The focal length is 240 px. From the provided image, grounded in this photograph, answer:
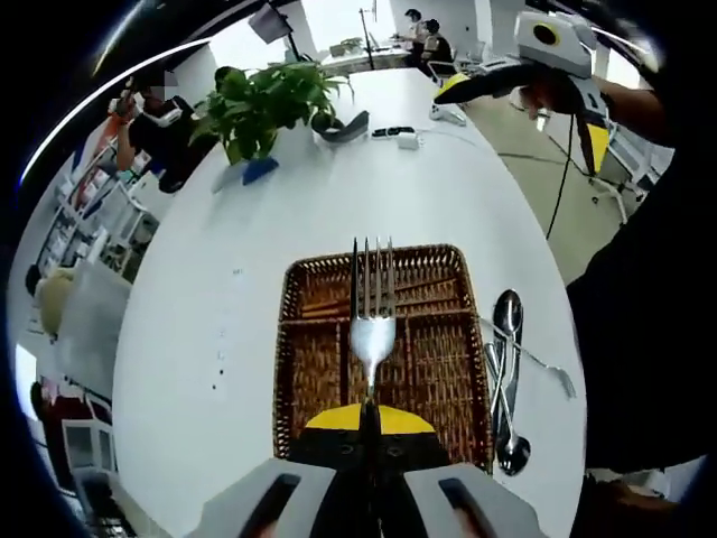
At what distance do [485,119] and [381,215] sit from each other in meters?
2.50

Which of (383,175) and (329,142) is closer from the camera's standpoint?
(383,175)

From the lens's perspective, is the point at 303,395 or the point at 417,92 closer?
the point at 303,395

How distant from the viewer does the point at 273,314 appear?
364 mm

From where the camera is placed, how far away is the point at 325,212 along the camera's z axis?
17.51 inches

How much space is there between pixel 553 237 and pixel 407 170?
50.28 inches

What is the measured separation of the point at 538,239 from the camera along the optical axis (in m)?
0.35

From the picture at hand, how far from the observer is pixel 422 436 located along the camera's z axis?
7.5cm

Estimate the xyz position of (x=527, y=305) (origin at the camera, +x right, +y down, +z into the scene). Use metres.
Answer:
(0.235, 0.022, 0.304)

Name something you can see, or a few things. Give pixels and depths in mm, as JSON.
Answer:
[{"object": "fork", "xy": [371, 325], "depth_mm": 123}, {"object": "wicker tray", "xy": [303, 371], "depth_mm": 307}]

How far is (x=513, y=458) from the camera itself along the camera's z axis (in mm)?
214

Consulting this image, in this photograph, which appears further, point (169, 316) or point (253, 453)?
point (169, 316)

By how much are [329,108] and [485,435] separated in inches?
27.52

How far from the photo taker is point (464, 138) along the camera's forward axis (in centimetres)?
51.1

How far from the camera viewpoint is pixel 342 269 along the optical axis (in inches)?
13.93

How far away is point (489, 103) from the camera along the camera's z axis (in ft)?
6.68

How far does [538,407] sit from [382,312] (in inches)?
11.50

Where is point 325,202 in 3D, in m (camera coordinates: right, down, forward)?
(-0.097, -0.183, 0.459)
